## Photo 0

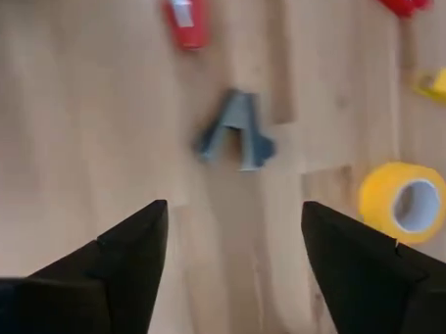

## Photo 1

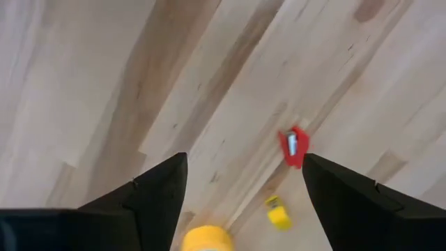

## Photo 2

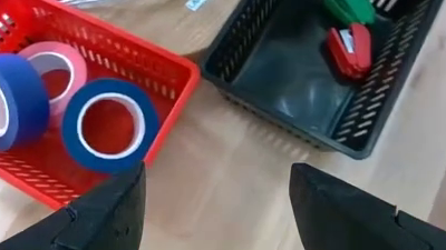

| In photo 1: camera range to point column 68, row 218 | 36 mm. |
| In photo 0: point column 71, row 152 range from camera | 207 mm. |
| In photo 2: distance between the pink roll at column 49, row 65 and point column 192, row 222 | 156 mm. |
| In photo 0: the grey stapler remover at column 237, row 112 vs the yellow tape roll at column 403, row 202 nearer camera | The grey stapler remover. |
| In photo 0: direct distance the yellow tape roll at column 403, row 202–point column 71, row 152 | 251 mm. |
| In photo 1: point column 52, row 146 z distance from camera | 211 mm. |
